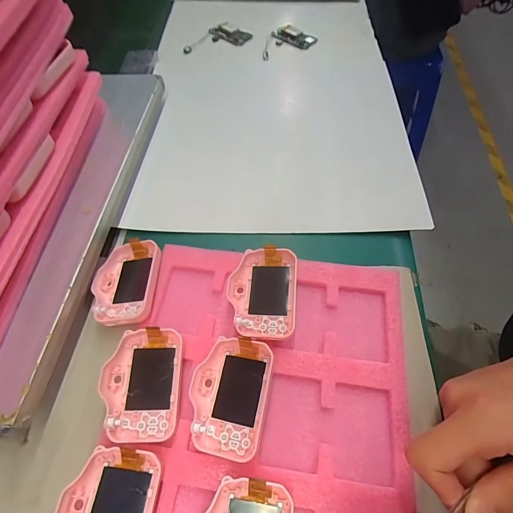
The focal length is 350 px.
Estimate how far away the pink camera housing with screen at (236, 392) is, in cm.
27.0
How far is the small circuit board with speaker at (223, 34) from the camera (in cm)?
58.5
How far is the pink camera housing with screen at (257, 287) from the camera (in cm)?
31.4
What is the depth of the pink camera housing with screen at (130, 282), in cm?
32.9
